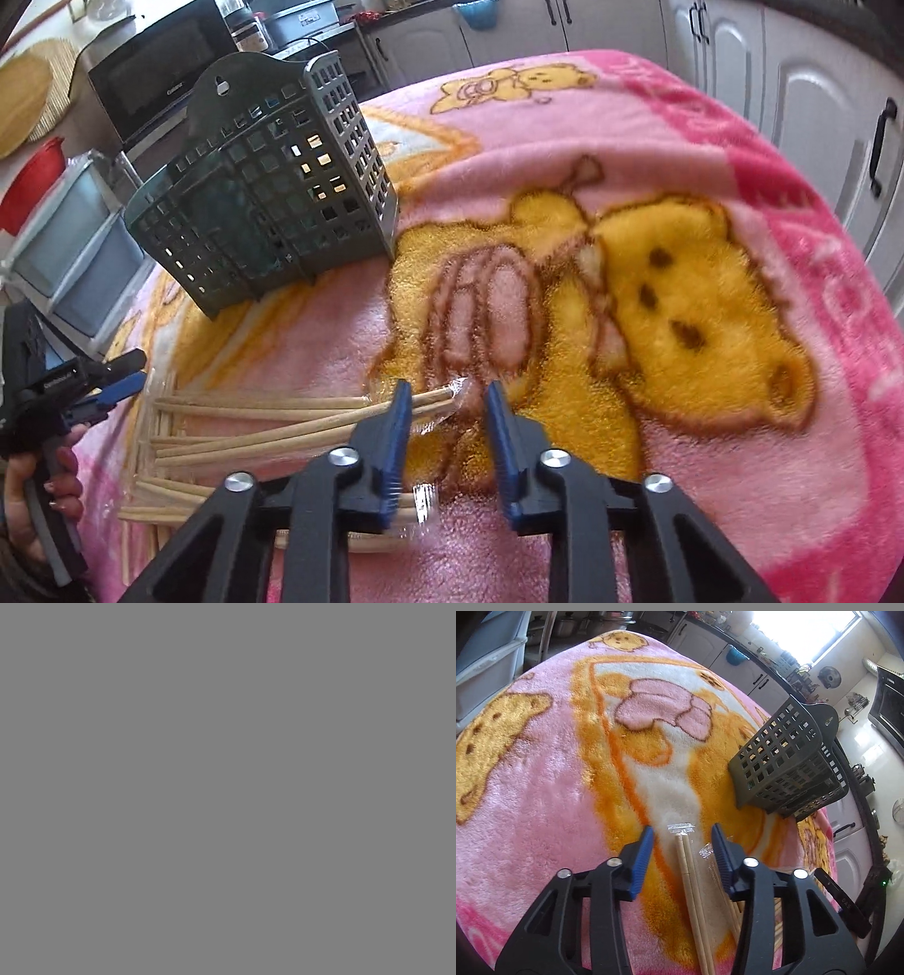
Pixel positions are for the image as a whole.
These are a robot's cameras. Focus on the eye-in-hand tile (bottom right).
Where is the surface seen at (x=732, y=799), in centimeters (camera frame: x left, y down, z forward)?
(-5.9, 1.1, 18.6)

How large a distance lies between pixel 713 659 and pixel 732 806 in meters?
1.434

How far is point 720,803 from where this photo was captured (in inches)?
6.77

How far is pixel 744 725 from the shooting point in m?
0.321

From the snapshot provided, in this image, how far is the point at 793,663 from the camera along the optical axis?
1.183 meters

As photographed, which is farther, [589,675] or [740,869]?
[589,675]

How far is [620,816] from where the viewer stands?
11.7 cm

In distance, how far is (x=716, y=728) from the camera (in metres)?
0.248

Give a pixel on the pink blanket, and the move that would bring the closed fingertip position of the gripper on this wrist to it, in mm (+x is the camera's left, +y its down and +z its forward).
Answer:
(540,807), offset (94, -23, -42)

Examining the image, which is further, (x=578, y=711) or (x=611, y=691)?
(x=611, y=691)

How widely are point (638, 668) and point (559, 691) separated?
155 millimetres

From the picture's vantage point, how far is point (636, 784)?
5.34 inches

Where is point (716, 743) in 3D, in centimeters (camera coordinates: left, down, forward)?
(-5.0, -6.2, 22.6)

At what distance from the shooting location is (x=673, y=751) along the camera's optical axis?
0.176m

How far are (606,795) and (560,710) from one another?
10.6 centimetres

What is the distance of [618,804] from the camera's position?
120 mm

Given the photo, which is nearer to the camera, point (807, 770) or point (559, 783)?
point (559, 783)

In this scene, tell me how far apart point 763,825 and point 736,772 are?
0.076 meters
